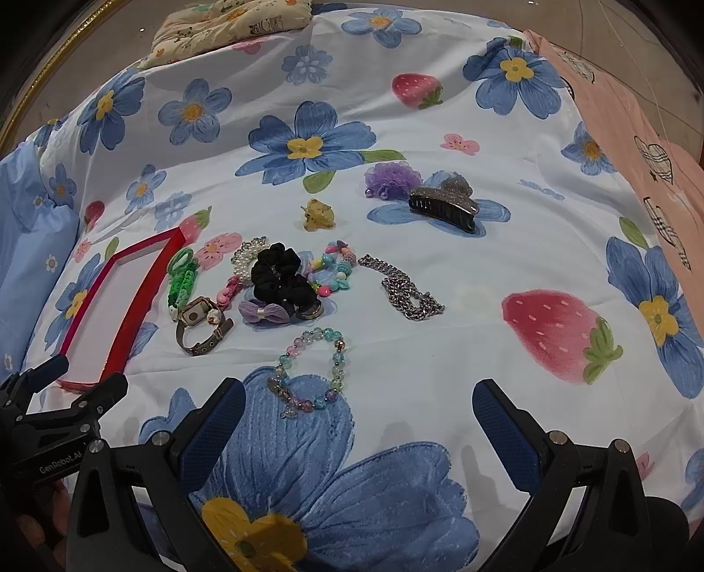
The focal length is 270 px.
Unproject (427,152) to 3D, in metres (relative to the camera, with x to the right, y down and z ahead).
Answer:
(0.126, -0.272, 0.431)

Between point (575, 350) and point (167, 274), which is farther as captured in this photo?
point (167, 274)

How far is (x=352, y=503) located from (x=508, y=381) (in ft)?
0.424

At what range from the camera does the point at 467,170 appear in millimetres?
380

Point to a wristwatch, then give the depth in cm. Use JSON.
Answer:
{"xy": [200, 323], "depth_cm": 25.0}

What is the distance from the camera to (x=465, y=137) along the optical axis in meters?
0.452

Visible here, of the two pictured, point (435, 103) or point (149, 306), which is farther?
point (435, 103)

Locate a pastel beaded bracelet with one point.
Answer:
(313, 369)

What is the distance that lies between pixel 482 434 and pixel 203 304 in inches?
10.89

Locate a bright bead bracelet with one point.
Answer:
(336, 273)

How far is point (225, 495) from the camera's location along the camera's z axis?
130mm

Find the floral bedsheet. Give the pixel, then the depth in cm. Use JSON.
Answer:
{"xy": [439, 110], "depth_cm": 46.6}

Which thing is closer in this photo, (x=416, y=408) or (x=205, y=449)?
(x=205, y=449)

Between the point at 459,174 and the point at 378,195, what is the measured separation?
0.449ft

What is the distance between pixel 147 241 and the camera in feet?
1.221

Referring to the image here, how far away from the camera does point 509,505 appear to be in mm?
112

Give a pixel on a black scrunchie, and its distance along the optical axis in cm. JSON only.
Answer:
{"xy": [281, 273], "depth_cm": 24.8}

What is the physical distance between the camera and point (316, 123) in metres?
0.493

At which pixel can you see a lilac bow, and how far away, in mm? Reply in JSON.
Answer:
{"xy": [261, 312], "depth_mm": 222}

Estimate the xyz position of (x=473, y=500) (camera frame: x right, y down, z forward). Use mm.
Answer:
(70, 121, 121)

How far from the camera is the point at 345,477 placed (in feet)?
0.451

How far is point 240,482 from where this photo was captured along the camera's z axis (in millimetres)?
137

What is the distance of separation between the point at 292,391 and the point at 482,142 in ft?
1.824
